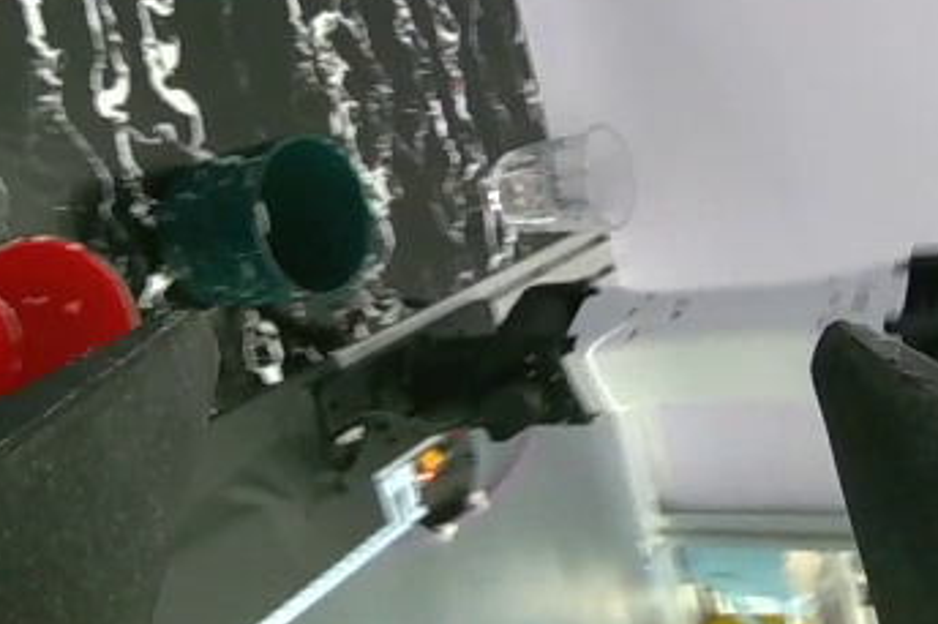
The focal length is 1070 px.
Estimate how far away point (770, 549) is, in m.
0.96
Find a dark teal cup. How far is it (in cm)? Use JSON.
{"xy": [309, 224], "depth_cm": 60.9}
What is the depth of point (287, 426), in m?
0.63
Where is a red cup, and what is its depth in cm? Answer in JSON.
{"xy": [6, 320], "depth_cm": 48.2}
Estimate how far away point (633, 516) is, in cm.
96.7
